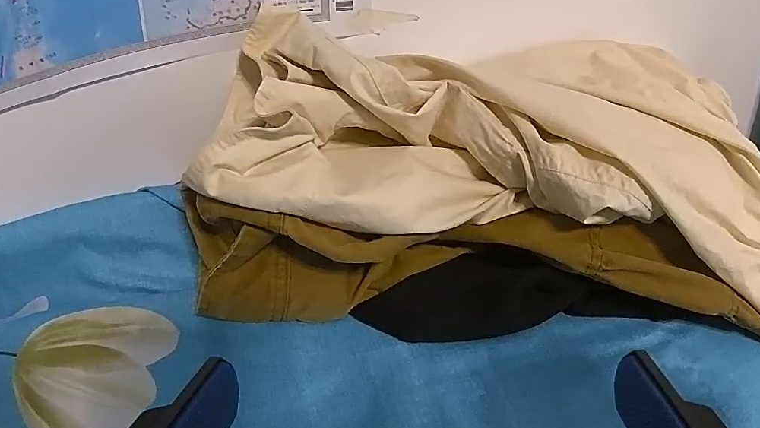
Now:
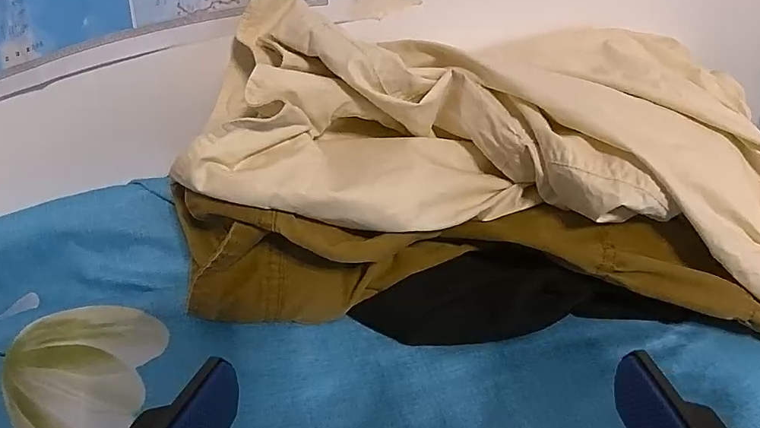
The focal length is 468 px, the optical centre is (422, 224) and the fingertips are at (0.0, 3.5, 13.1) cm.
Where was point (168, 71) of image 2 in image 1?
[177, 82]
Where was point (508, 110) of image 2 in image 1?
[500, 120]
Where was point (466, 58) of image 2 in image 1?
[460, 71]
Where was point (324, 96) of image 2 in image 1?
[327, 108]
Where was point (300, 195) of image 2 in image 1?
[307, 199]
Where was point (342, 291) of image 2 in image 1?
[345, 291]
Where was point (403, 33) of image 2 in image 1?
[401, 48]
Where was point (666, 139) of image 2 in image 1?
[651, 145]
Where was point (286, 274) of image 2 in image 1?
[292, 274]
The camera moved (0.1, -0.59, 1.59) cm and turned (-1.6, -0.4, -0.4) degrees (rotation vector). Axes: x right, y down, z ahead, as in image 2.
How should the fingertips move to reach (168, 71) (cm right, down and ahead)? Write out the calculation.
Match in image 1: (177, 82)
Lens distortion: too large to triangulate
Estimated depth ≈ 27.4 cm
Right of the camera ≈ -17.4 cm
Down from the camera ≈ -10.5 cm
Offset = (right, down, depth) − fingertips = (-17.4, -10.5, 27.4) − (0.0, 3.5, 13.1) = (-17.4, -14.0, 14.3) cm
Between the fingers? no
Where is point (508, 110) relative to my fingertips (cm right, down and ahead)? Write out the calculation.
Match in image 1: (500, 120)
Lens distortion: small
With the camera's turn undone = (500, 120) rotated by (1.6, 0.4, 0.4) degrees = (505, 107)
Disparity in x = 505 − 508 = -3 px, too small to triangulate
Estimated depth ≈ 25.8 cm
Right of the camera ≈ 4.9 cm
Down from the camera ≈ -6.5 cm
Offset = (right, down, depth) − fingertips = (4.9, -6.5, 25.8) − (0.0, 3.5, 13.1) = (4.9, -10.0, 12.7) cm
Between the fingers? no
